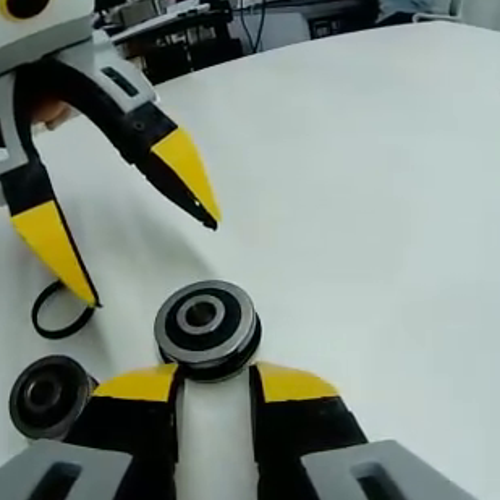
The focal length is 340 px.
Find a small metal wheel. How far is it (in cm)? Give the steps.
Location: (207, 324)
Endpoints: (158, 348), (257, 315)
Size in the image = sqrt((257 - 158)^2 + (348 - 315)^2) = 104 px
Real size: about 4.0 cm
Distance from the camera = focal length * real size / size in the image = 340 * 4.0 / 104 = 13.1 cm
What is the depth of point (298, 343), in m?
0.127
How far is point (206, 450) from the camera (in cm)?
9.8
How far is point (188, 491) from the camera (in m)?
0.085
